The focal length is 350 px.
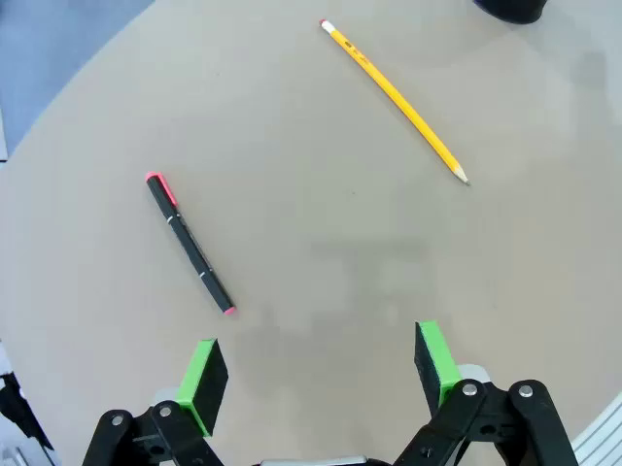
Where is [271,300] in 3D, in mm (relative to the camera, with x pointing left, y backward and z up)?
(30, -258, -44)

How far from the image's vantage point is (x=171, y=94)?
11.49 inches

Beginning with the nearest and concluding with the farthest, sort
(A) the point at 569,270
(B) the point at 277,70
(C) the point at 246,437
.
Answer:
(A) the point at 569,270 → (C) the point at 246,437 → (B) the point at 277,70

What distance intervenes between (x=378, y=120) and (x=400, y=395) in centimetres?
20.7

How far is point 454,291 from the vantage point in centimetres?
23.7

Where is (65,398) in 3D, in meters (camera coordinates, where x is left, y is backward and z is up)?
(0.263, -0.284, -0.167)

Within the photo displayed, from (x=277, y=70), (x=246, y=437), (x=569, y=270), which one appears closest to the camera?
(x=569, y=270)

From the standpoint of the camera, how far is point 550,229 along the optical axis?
0.228 metres

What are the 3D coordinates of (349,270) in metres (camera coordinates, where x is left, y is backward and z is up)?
(-0.026, -0.251, -0.020)

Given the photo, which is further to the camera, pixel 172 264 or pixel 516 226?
pixel 172 264

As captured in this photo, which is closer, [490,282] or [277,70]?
[490,282]

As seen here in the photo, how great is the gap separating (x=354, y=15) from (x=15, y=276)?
0.464m

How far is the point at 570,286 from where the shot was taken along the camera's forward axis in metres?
0.221

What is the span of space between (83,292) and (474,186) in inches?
14.06

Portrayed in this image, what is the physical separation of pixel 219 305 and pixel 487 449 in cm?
23.9

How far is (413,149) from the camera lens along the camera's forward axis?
0.251 meters

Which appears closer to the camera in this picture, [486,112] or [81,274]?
[486,112]

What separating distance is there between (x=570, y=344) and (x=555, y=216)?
101 millimetres

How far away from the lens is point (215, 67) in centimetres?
28.7

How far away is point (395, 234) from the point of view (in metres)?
0.248

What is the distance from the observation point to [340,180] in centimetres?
25.8

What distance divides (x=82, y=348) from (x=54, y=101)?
294 millimetres

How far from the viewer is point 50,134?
1.051 feet
